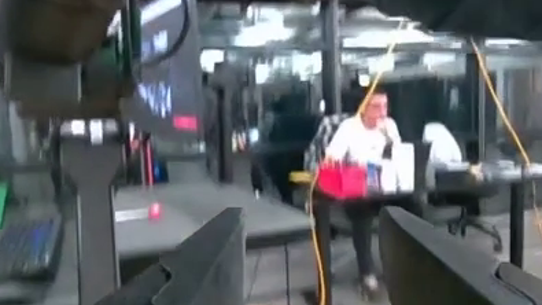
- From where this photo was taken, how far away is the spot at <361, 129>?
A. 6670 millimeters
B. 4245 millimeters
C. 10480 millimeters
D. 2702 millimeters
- D.
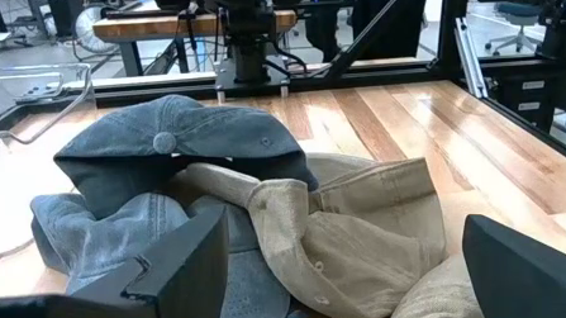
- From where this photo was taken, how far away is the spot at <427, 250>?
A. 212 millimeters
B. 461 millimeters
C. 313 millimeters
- C.
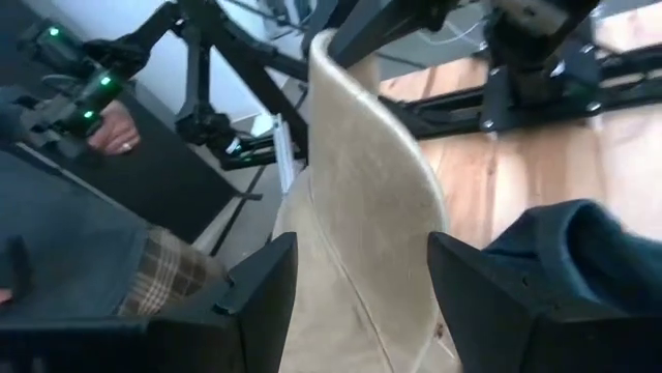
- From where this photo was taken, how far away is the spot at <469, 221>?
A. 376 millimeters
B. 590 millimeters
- A.
